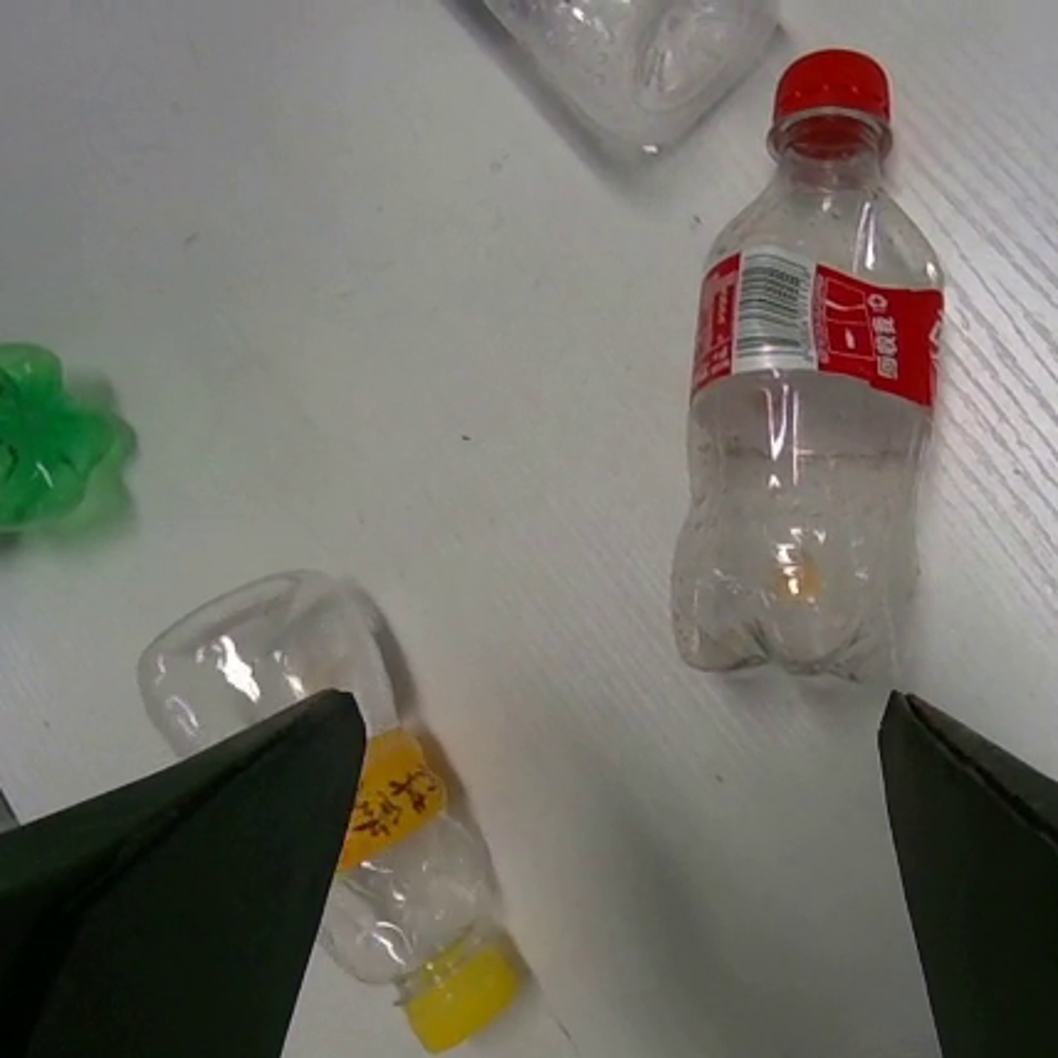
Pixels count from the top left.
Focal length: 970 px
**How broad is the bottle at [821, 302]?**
About 58 millimeters.

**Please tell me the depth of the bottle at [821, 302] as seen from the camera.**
About 226 millimeters.

